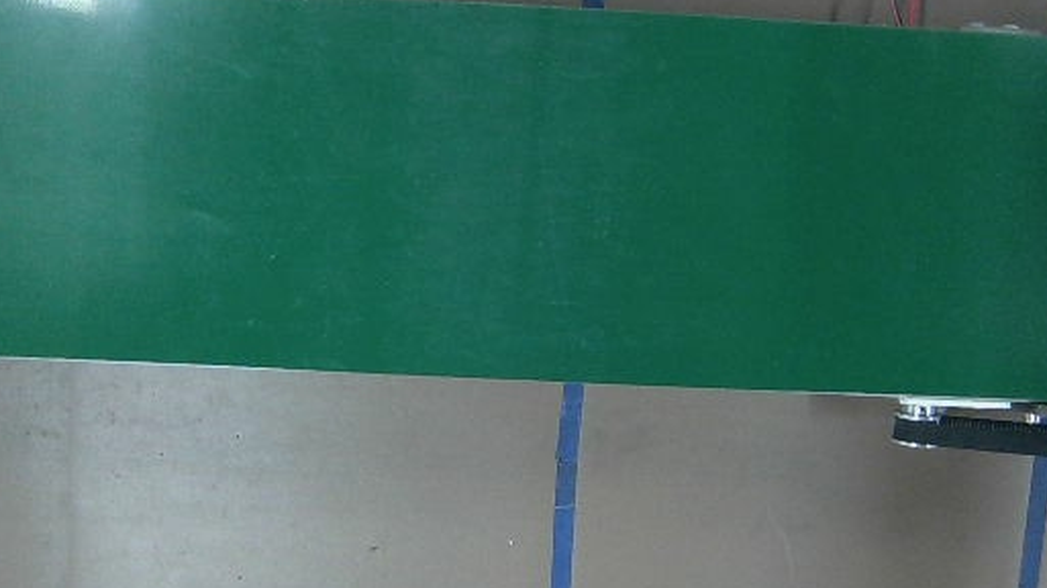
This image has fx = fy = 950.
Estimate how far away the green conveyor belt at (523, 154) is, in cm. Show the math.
True span ≈ 14.5 cm
Edge pixels: (513, 376), (530, 9)
Apparent span = √((530 - 513)² + (376 - 9)²) = 367 px
Distance = focal length × true span / apparent span = 950 × 14.5 / 367 = 37.5 cm
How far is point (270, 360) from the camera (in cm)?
38.4
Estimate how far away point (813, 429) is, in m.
0.469
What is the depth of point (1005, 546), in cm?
47.9
